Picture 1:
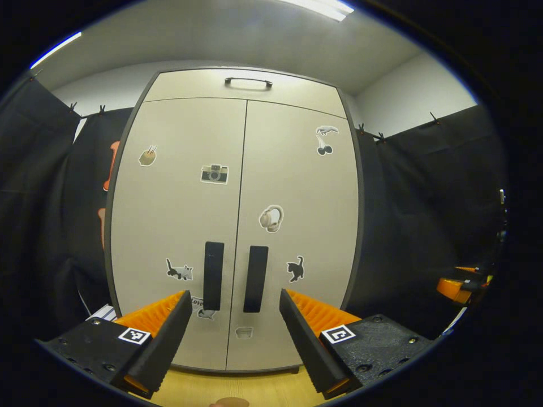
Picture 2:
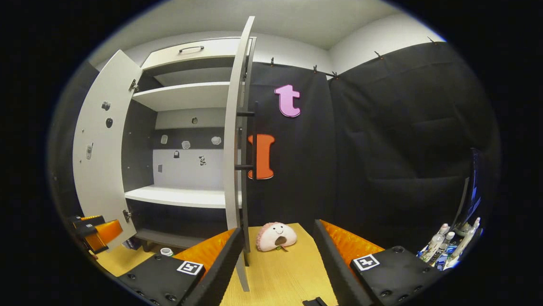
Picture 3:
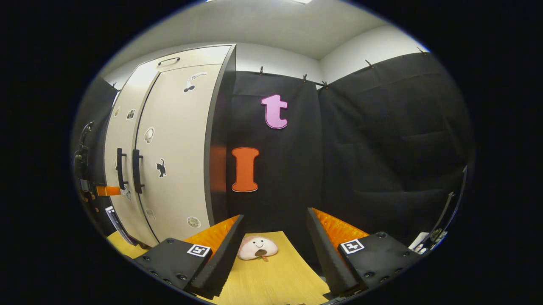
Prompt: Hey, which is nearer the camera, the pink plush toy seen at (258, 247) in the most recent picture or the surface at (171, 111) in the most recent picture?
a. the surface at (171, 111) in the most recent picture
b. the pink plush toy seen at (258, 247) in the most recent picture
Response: a

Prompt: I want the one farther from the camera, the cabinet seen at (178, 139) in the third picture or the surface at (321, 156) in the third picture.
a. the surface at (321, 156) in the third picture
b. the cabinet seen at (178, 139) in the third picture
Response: a

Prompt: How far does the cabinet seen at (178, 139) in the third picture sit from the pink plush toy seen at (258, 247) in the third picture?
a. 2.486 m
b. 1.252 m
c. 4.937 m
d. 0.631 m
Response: d

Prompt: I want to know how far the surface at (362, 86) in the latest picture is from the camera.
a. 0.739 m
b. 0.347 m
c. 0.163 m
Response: a

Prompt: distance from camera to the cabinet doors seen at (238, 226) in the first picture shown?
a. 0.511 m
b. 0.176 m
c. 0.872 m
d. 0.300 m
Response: d

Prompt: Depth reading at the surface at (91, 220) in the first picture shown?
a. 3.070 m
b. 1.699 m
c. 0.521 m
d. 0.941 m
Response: c

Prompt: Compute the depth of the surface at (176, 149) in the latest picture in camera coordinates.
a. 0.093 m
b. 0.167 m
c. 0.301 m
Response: c

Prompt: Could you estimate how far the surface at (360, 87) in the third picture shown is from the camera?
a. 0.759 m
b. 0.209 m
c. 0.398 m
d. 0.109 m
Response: a

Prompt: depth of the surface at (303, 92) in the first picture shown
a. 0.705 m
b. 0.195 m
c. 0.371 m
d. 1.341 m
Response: c

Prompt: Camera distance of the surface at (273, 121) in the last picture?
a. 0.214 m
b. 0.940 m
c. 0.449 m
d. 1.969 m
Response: b

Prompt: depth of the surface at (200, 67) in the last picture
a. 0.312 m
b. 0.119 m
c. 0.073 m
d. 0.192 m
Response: a

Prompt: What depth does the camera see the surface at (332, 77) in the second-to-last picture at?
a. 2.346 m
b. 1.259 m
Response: b

